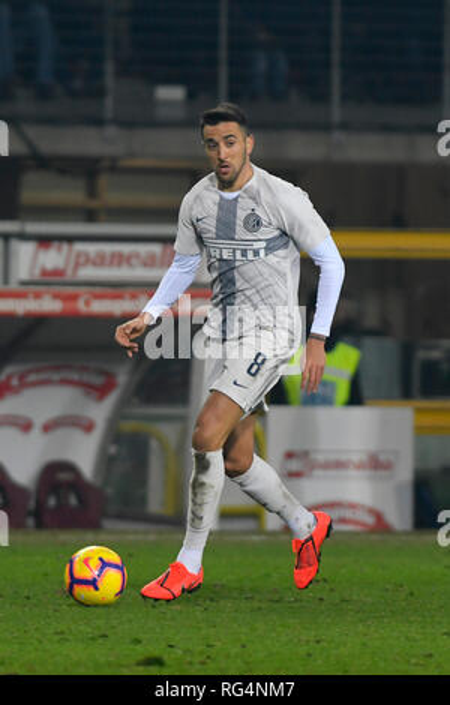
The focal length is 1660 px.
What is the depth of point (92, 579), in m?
6.691
